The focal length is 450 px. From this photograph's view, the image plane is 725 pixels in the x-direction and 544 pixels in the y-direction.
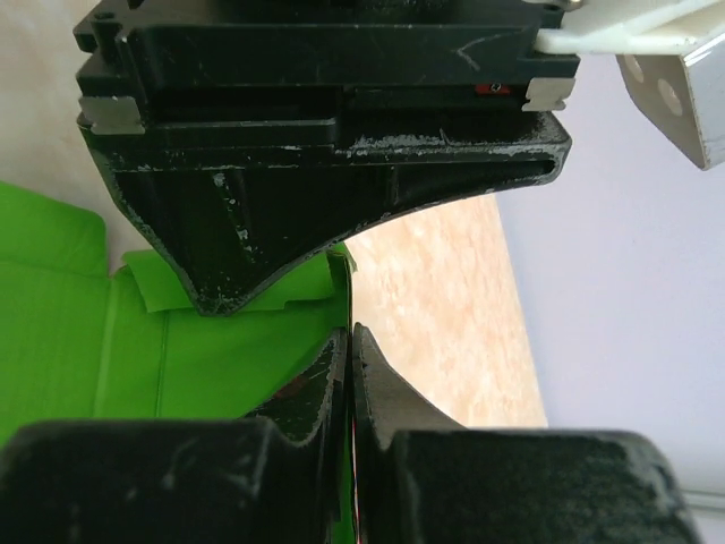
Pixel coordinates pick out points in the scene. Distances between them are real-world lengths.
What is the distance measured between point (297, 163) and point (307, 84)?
0.053 ft

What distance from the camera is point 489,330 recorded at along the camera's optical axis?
53.7 centimetres

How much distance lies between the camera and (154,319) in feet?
0.549

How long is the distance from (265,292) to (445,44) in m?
0.109

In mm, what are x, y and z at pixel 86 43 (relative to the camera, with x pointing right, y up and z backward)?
(-53, 44, -84)

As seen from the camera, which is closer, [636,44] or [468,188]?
[636,44]

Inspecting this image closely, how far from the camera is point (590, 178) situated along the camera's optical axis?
585 millimetres

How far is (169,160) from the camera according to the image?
8.8cm

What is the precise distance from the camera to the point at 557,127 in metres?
0.095

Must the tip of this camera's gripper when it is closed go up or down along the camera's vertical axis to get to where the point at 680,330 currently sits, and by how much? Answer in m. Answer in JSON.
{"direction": "down", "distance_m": 0.054}

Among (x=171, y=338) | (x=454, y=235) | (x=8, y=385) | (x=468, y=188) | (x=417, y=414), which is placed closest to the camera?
(x=417, y=414)

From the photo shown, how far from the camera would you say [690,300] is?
0.577 meters

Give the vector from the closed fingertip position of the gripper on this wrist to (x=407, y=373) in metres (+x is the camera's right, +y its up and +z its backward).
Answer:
(0.039, -0.056, -0.197)

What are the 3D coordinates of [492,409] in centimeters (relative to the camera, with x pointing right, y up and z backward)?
(14.9, -15.3, -50.7)

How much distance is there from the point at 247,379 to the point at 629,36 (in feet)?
0.486

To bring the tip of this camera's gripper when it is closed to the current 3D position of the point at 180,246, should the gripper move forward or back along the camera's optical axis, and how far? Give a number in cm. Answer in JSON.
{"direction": "back", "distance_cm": 2.4}

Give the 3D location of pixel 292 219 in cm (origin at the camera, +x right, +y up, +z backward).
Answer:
(-1.9, 1.5, -12.1)

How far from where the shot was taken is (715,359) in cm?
58.7

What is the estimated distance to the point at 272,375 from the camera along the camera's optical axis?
16.2 centimetres

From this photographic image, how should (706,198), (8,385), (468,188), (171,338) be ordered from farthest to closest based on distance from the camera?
(706,198) > (171,338) > (8,385) > (468,188)

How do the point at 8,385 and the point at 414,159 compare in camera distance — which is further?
the point at 8,385

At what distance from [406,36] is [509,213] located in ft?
2.029

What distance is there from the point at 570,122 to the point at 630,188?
11.4 cm

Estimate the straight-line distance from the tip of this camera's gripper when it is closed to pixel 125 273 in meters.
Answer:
0.087

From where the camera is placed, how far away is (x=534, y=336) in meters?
0.706

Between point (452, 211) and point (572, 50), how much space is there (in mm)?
404

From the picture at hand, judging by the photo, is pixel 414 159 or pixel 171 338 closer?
pixel 414 159
